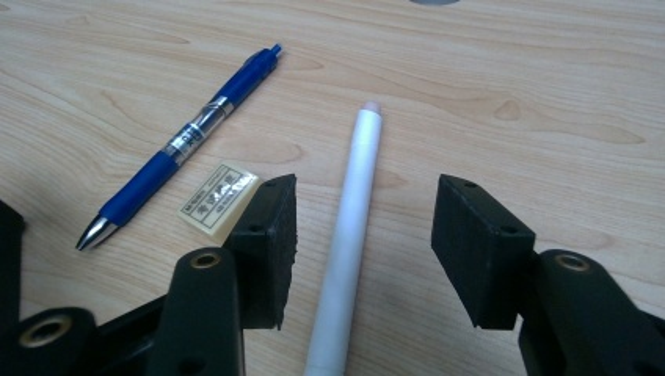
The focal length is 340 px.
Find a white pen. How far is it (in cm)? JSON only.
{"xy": [331, 332], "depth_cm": 11.5}
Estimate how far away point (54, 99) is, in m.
0.209
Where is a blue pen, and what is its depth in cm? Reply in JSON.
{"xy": [126, 202], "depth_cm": 15.2}
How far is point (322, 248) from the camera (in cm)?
14.1
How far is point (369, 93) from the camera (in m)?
0.187
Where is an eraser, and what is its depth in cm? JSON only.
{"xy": [210, 212], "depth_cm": 14.0}
